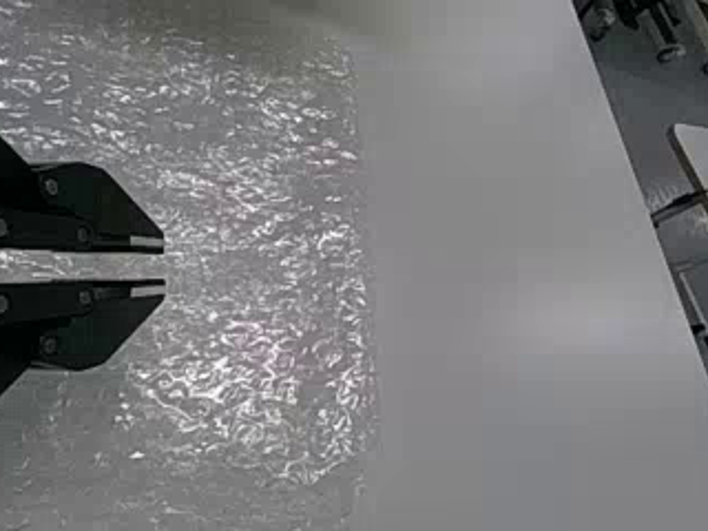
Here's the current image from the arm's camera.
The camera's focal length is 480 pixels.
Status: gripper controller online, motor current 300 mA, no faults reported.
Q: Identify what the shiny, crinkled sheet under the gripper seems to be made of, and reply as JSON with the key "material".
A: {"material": "plastic"}
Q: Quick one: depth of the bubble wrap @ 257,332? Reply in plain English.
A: The bubble wrap @ 257,332 sits 24.6 centimetres from the camera.
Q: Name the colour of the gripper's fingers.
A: Mostly black
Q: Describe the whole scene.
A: A two-fingered gripper reaches in from the left above a smooth, pale grey surface. A shiny, crinkled clear sheet covers the left part of the surface, while the right part is bare. Past the edge at the far right, the floor and parts of some furniture are visible.
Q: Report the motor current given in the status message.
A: The motor current is 300 mA.
